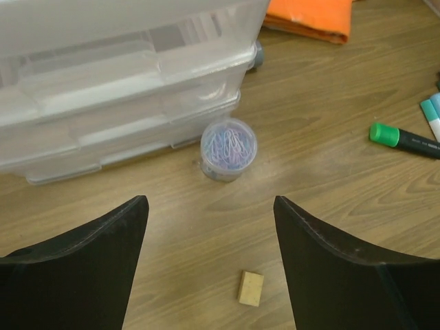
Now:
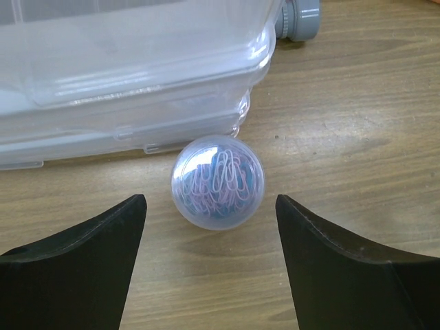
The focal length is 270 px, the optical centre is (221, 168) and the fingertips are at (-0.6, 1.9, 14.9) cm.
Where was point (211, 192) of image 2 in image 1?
[224, 158]
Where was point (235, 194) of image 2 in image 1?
[239, 156]
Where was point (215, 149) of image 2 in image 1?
[222, 128]
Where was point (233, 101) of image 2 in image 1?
[232, 92]
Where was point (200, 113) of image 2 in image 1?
[211, 102]
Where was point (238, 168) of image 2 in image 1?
[238, 139]
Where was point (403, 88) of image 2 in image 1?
[319, 86]
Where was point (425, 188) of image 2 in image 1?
[349, 141]
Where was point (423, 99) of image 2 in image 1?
[332, 90]
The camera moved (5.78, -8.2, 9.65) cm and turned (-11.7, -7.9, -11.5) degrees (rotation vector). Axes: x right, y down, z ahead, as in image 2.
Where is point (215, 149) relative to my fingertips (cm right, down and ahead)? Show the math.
Same point in image 1: (222, 128)
Lens distortion: small
With the camera's turn undone = (222, 128) rotated by (11.7, 7.9, 11.5) degrees = (275, 73)
Disparity in y = 73 - 149 = -76 px
Pixels from centre = 73 - 168 = -95 px
Depth = (focal length * move down - pixels from centre * move ahead) / disparity = (270 * (-8.2) - (-95) * 9.65) / (-76) = (-2214 - (-916.75)) / (-76) = -1297.25 / (-76) = 17.1 cm
Right of the camera = (x - centre x) * depth / focal length = (215 - 221) * 17.1 / 270 = -0.4 cm
Down from the camera = (y - centre y) * depth / focal length = (149 - 168) * 17.1 / 270 = -1.2 cm
From the fingertips = (right, down, depth) - fingertips = (-0.4, -1.2, 17.1) - (-0.6, 1.9, 14.9) = (0.2, -3.1, 2.2) cm
Between the fingers? no
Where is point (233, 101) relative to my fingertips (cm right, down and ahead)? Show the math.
Same point in image 1: (232, 92)
Lens distortion: small
With the camera's turn undone = (232, 92) rotated by (11.7, 7.9, 11.5) degrees = (295, 34)
Disparity in y = 34 - 101 = -67 px
Pixels from centre = 34 - 168 = -134 px
Depth = (focal length * move down - pixels from centre * move ahead) / disparity = (270 * (-8.2) - (-134) * 9.65) / (-67) = (-2214 - (-1293.1)) / (-67) = -920.9 / (-67) = 13.7 cm
Right of the camera = (x - centre x) * depth / focal length = (233 - 221) * 13.7 / 270 = 0.6 cm
Down from the camera = (y - centre y) * depth / focal length = (101 - 168) * 13.7 / 270 = -3.4 cm
From the fingertips = (right, down, depth) - fingertips = (0.6, -3.4, 13.7) - (-0.6, 1.9, 14.9) = (1.2, -5.3, -1.2) cm
Between the fingers? no
